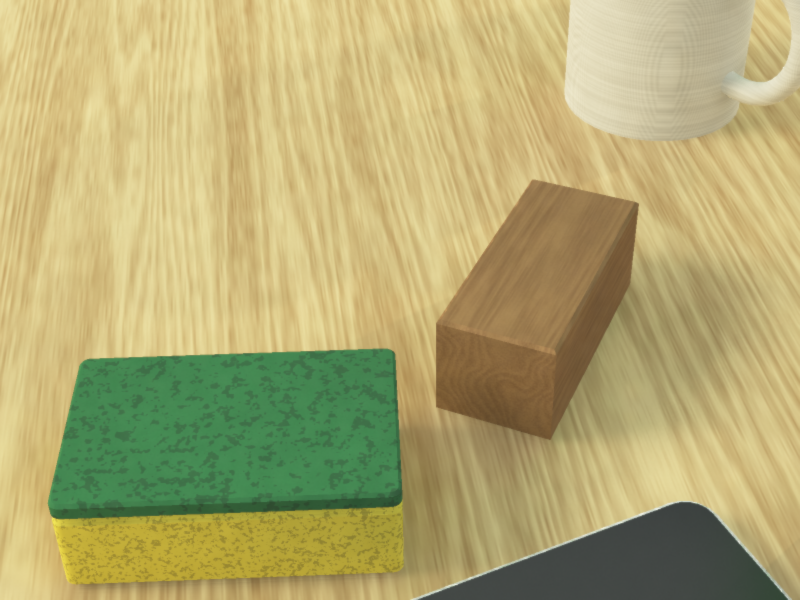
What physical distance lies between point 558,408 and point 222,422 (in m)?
0.111

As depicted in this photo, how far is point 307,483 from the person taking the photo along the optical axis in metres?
0.378

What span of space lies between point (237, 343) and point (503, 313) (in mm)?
105

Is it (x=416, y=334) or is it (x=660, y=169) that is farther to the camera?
(x=660, y=169)

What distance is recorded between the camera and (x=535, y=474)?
0.428 meters

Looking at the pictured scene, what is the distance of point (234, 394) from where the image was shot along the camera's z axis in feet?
1.339

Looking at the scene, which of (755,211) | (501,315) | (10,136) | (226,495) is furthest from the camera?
(10,136)

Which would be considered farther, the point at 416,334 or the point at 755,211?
the point at 755,211

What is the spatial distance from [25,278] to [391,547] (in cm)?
20.4

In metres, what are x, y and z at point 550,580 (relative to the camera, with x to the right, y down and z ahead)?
(0.043, 0.080, 0.383)

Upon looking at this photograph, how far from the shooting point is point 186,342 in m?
0.482

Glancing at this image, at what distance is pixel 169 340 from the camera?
48.3 centimetres

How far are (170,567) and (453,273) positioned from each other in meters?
0.173

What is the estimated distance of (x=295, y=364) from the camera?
1.374 feet

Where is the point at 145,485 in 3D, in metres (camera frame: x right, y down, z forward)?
(-0.071, 0.052, 0.379)

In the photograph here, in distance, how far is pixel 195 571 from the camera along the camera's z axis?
391 millimetres

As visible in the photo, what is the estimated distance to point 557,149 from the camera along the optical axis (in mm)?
581

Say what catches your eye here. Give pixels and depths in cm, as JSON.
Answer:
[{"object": "sponge", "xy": [230, 467], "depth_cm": 38.4}]
